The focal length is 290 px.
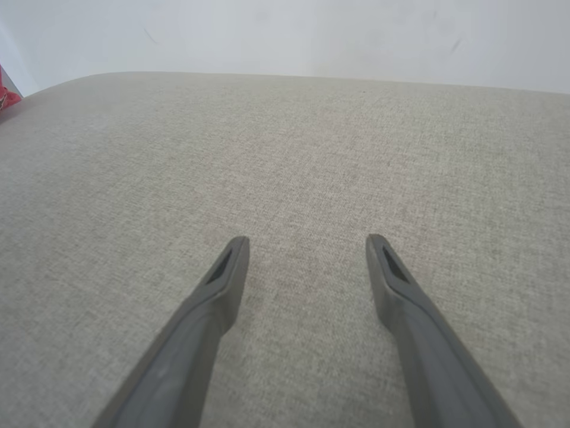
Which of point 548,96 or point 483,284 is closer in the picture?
point 483,284

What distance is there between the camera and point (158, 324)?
0.105 metres

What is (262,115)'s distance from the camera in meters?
0.222

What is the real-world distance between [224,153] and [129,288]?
0.095 metres

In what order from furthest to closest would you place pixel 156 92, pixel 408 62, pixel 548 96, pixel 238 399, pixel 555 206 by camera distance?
1. pixel 408 62
2. pixel 156 92
3. pixel 548 96
4. pixel 555 206
5. pixel 238 399

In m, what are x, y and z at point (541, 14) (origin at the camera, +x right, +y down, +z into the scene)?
(0.282, -0.223, 0.297)

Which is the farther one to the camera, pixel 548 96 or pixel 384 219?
pixel 548 96

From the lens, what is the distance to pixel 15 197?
19.2 cm

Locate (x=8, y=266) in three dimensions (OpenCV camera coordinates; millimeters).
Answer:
(-132, 25, 148)

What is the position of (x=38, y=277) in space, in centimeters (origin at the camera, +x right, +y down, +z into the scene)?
(-10.9, 2.8, 13.7)

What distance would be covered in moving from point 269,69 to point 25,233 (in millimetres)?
447

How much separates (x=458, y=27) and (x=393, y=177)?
0.338 metres

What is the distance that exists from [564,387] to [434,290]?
0.133ft

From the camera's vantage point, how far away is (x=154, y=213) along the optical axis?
0.492 ft

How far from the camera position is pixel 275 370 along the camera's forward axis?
84 mm

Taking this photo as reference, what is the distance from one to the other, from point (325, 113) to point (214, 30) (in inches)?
16.80

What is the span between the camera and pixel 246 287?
0.352 ft

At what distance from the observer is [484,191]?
0.119 m

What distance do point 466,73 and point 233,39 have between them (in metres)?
0.371

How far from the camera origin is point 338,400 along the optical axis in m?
0.074

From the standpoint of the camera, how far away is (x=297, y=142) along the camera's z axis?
7.02 inches

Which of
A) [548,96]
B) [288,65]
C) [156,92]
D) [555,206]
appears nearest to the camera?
[555,206]
